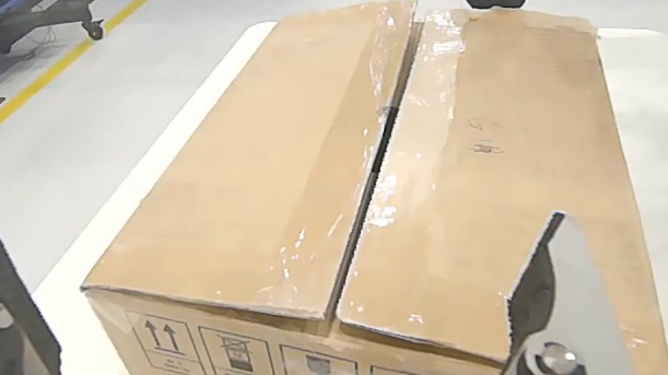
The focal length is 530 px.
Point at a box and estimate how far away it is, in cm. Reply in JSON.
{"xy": [304, 293], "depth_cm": 22.5}
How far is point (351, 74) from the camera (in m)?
0.365
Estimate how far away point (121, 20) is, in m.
2.747
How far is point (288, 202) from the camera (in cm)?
27.0
